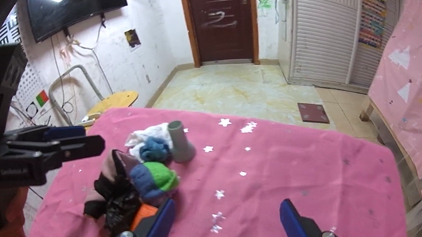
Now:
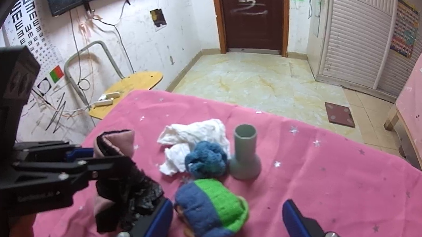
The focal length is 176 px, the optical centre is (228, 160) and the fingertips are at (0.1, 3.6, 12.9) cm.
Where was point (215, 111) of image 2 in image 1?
[166, 118]
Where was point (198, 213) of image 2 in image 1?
[141, 180]
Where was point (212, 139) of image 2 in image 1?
[160, 136]
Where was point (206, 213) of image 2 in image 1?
[146, 179]
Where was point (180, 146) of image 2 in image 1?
[139, 145]
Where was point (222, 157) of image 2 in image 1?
[164, 147]
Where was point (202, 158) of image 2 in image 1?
[149, 148]
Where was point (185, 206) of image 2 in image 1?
[134, 177]
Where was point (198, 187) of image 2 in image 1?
[144, 165]
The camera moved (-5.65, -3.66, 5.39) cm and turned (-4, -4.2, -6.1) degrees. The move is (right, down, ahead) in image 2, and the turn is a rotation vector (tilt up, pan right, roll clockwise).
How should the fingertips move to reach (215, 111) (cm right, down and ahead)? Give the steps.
Same point in image 1: (166, 118)
Lens distortion: too large to triangulate
Depth ≈ 22.5 cm
Right of the camera = (x − centre x) × depth / focal length = (215 − 228) × 22.5 / 176 = -1.7 cm
Down from the camera = (y − centre y) × depth / focal length = (111 − 160) × 22.5 / 176 = -6.3 cm
Offset = (right, down, depth) − fingertips = (-1.7, -6.3, 22.5) − (0.1, 3.6, 12.9) = (-1.8, -9.9, 9.6) cm
Between the fingers? no
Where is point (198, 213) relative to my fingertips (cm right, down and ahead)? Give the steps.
Same point in image 1: (141, 180)
Lens distortion: noticeable, but triangulation still works here
Without the rotation = (141, 180) rotated by (4, 4.2, 6.1) degrees = (156, 159)
Shift in y = 159 − 213 = -54 px
Pixels from centre = 159 − 160 = -1 px
Depth = (focal length × move down − pixels from centre × move ahead) / shift = (176 × (-3.66) − (-1) × 5.39) / (-54) = (-644.16 − (-5.39)) / (-54) = -638.77 / (-54) = 11.8 cm
Right of the camera ≈ -2.1 cm
Down from the camera ≈ 3.8 cm
Offset = (right, down, depth) − fingertips = (-2.1, 3.8, 11.8) − (0.1, 3.6, 12.9) = (-2.2, 0.2, -1.1) cm
Between the fingers? maybe
